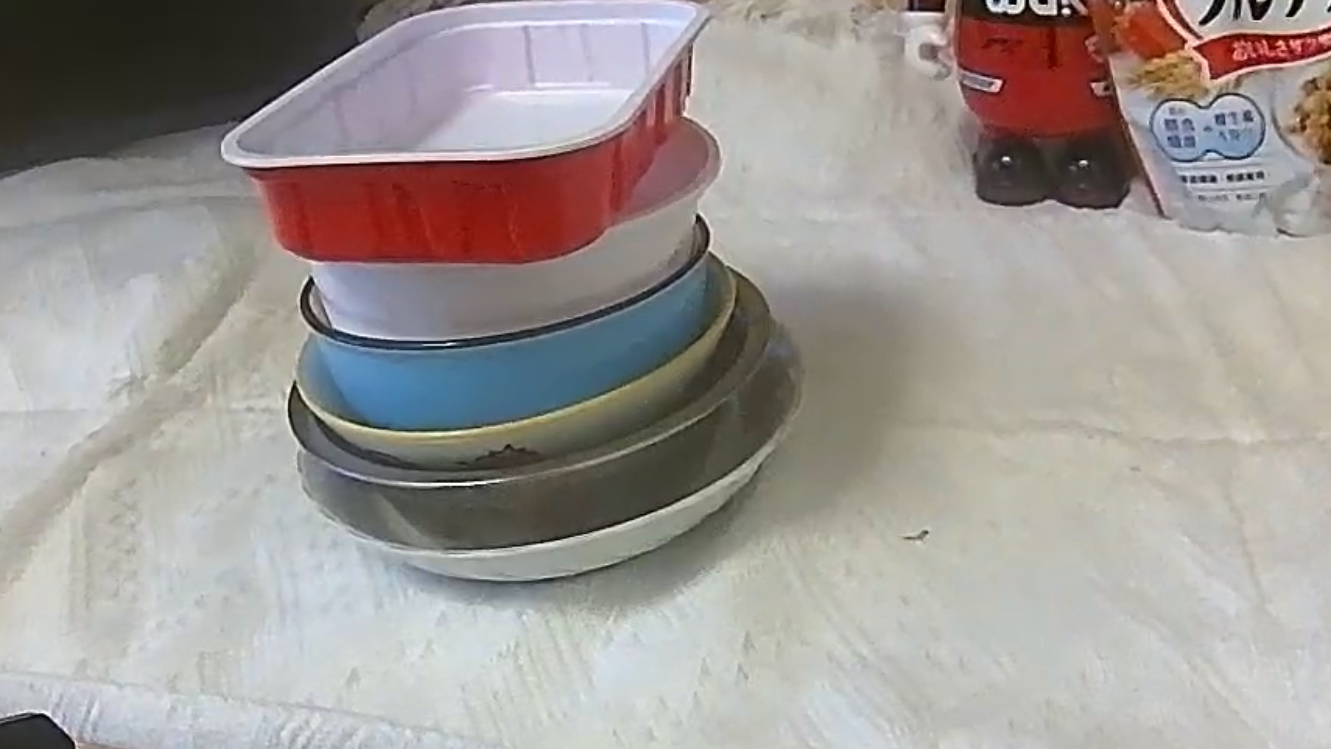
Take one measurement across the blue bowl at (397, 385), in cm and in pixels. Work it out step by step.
Physical size ≈ 13.3 cm
Edges: (310, 368), (713, 305)
Size in the image = sqrt((713 - 310)^2 + (368 - 305)^2) = 408 px
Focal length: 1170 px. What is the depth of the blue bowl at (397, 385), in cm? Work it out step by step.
Distance from the camera = focal length * physical size / size in the image = 1170 * 13.3 / 408 = 38.1 cm
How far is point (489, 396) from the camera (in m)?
0.346
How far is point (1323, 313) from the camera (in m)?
0.446
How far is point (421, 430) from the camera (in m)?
0.355
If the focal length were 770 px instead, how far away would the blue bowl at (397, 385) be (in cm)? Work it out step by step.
Distance from the camera = focal length * physical size / size in the image = 770 * 13.3 / 408 = 25.1 cm
